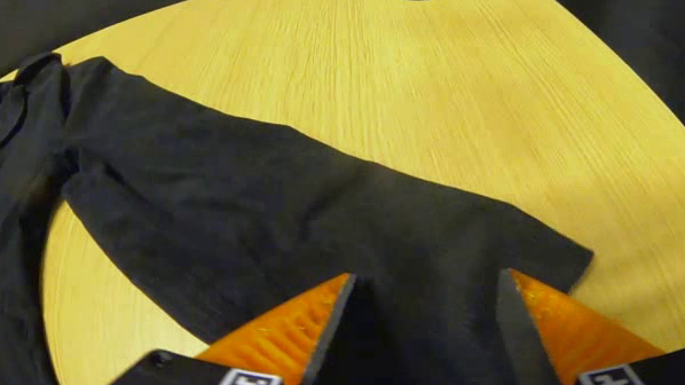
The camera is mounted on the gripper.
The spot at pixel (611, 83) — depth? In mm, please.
219 millimetres.
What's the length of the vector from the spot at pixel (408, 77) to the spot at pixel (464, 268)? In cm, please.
16.5 centimetres.
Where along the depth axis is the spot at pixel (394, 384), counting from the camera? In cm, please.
13.1 centimetres.
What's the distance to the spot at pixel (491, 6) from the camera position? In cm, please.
31.4 centimetres.
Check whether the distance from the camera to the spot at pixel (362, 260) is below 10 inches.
Yes.
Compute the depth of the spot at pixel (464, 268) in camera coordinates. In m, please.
0.155 metres.
